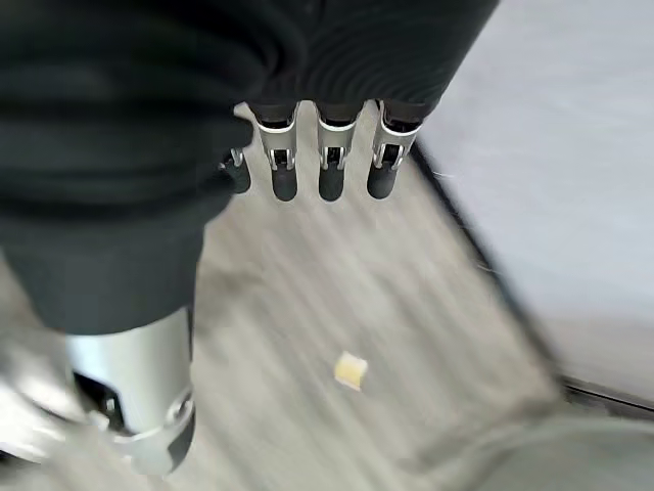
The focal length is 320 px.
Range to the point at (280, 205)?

About 25.6 inches

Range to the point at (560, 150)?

About 19.3 inches

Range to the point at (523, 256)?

About 25.8 inches

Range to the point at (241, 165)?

About 5.8 inches

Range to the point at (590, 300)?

About 23.1 inches

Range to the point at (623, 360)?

About 23.5 inches

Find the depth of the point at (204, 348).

About 23.1 inches

